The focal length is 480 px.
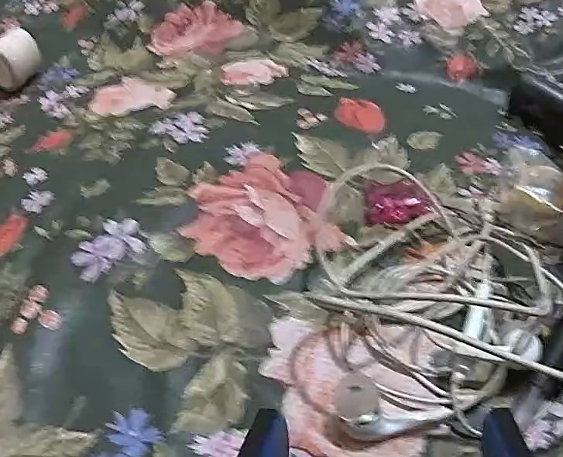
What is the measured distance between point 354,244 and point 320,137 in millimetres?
62

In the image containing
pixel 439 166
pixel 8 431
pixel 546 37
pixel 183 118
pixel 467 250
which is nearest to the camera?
pixel 8 431

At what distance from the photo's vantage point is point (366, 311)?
0.471 feet

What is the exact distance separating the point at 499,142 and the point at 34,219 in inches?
8.32

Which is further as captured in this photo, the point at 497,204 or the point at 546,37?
the point at 546,37

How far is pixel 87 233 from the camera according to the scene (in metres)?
0.170

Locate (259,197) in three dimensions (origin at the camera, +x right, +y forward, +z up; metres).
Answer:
(-0.008, 0.179, 0.012)

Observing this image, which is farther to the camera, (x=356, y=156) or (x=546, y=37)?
(x=546, y=37)

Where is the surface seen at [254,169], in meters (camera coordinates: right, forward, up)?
(-0.011, 0.190, 0.024)

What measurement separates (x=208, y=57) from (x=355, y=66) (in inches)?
3.30

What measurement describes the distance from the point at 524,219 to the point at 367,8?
16.9 centimetres

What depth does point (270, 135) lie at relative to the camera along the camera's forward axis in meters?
0.206

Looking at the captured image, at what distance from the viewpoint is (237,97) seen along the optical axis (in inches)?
9.00

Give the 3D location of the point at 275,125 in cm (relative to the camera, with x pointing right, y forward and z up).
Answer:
(-0.4, 21.1, 4.6)

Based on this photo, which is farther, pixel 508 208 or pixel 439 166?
pixel 439 166

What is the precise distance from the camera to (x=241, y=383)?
0.129 metres

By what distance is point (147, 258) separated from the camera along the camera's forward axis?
0.528ft

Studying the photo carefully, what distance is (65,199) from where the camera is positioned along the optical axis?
0.612ft

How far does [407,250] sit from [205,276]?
0.228 feet

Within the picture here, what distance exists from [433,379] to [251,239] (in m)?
0.077

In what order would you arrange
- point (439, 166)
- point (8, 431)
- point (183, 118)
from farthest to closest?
point (183, 118)
point (439, 166)
point (8, 431)

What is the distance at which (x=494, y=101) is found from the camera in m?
0.236

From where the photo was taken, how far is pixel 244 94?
0.230m
